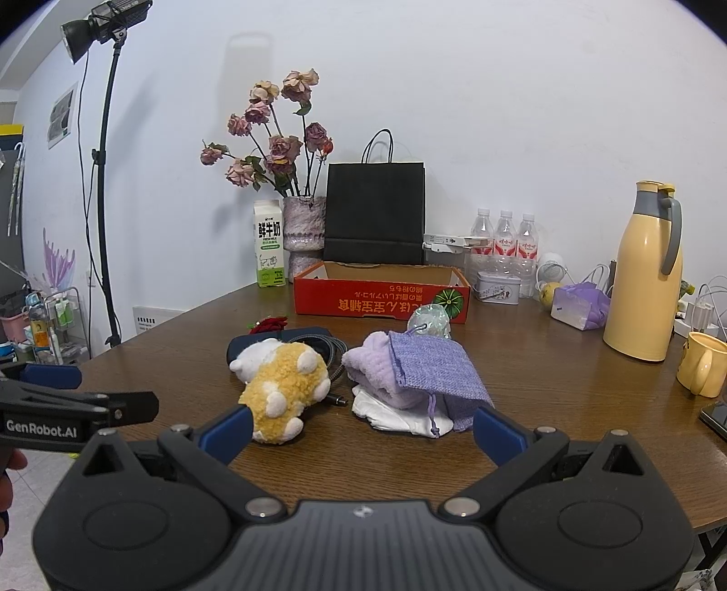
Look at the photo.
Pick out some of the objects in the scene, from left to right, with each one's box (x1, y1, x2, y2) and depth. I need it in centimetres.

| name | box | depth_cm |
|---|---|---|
| yellow plush toy | [230, 339, 330, 444] | 28.9 |
| milk carton | [254, 200, 285, 287] | 83.3 |
| red cardboard box | [294, 262, 470, 324] | 62.0 |
| black paper bag | [324, 141, 425, 265] | 81.1 |
| purple fluffy cloth | [342, 331, 428, 410] | 32.6 |
| white cloth | [352, 385, 453, 438] | 30.2 |
| purple fluffy cloth | [388, 331, 492, 435] | 30.5 |
| clear plastic bottle | [467, 208, 494, 287] | 83.5 |
| clear plastic bottle | [494, 210, 517, 274] | 80.4 |
| clear plastic bottle | [517, 213, 538, 297] | 79.4 |
| purple drawstring pouch | [551, 282, 610, 330] | 58.5 |

